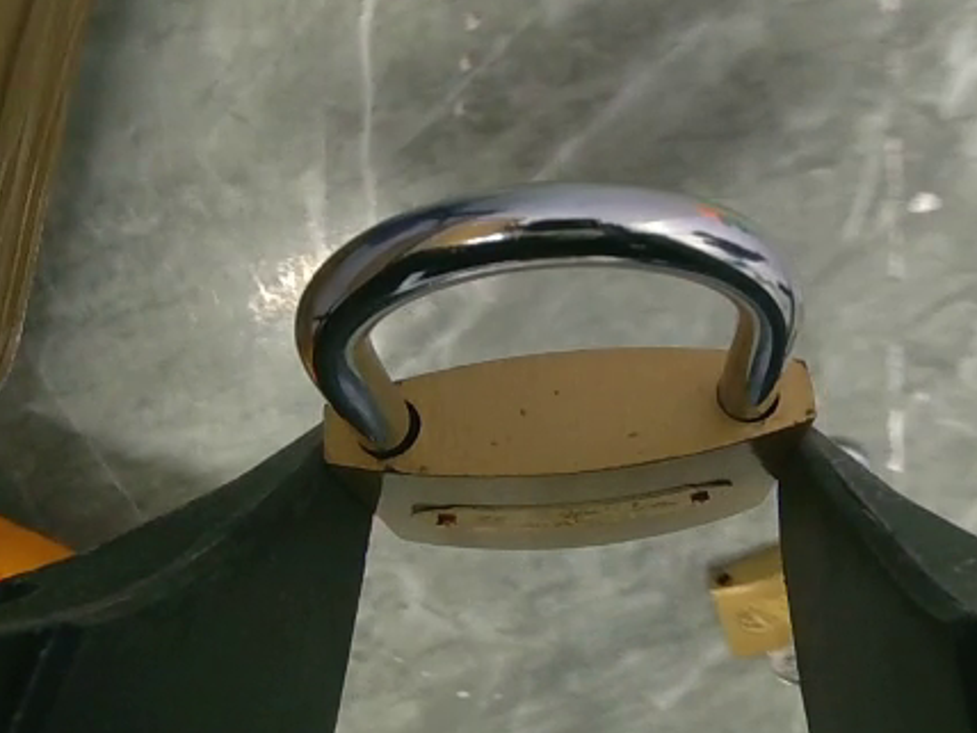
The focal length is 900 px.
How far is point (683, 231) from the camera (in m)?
0.084
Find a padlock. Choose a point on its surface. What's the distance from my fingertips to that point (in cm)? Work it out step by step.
Where the fingertips would meet: pixel (584, 438), depth ≈ 14.9 cm
Padlock: pixel (590, 446), depth ≈ 12.1 cm
Forward = object depth − fingertip depth = 12.1 − 14.9 = -2.8 cm
Right of the fingertips ≈ 0.2 cm
Down from the fingertips ≈ -0.2 cm
Distance = √(forward² + right² + down²) = √((-2.8)² + 0.2² + (-0.2)²) = 2.8 cm
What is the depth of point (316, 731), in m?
0.113
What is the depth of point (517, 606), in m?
0.279
